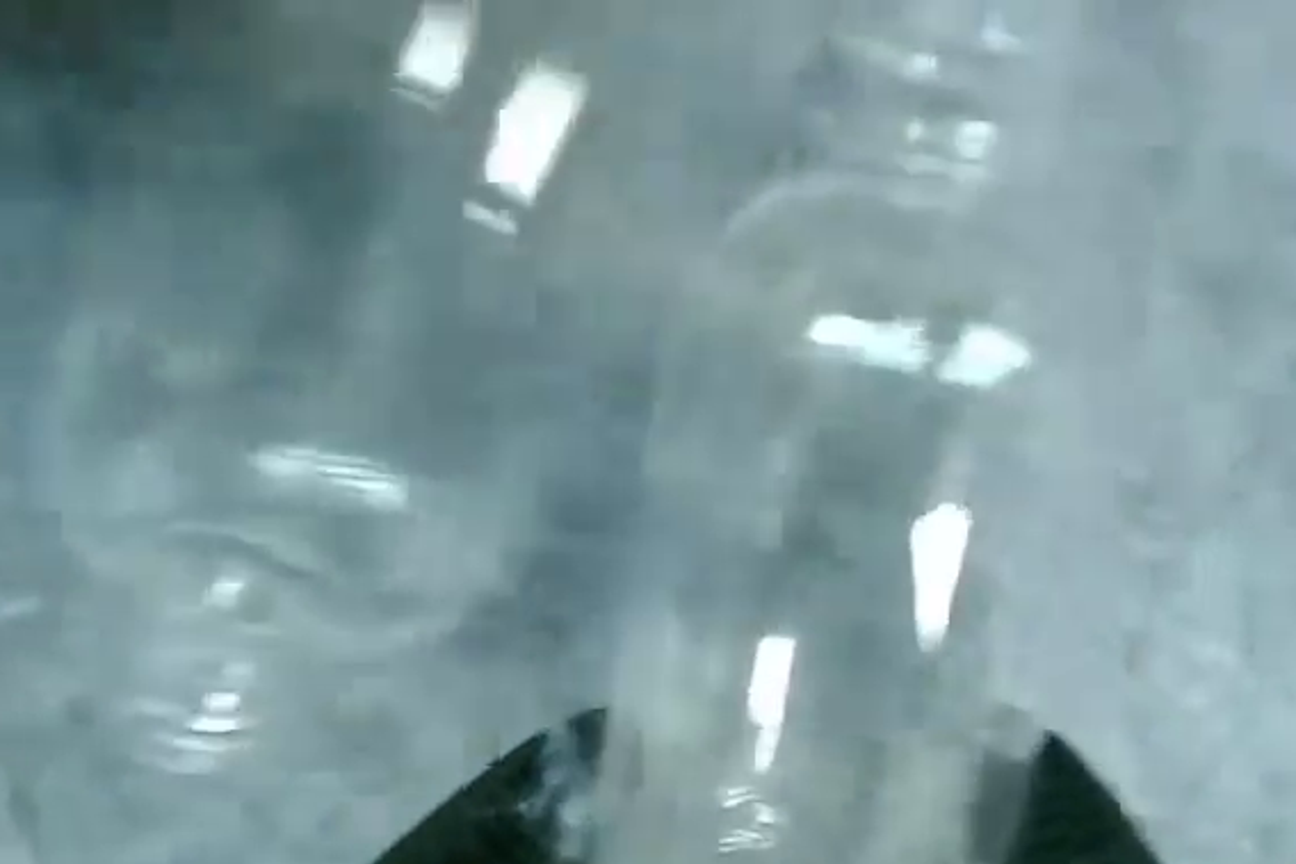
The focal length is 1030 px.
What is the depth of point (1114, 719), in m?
0.13
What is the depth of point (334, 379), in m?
0.12
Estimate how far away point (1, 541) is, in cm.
12.2
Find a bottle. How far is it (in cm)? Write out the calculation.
Location: (806, 707)
Edge pixels: (642, 531), (994, 564)
Apparent size = √((994 − 642)² + (564 − 531)²) = 354 px
Actual size ≈ 4.1 cm
Distance = focal length × actual size ÷ apparent size = 1030 × 4.1 ÷ 354 = 11.9 cm
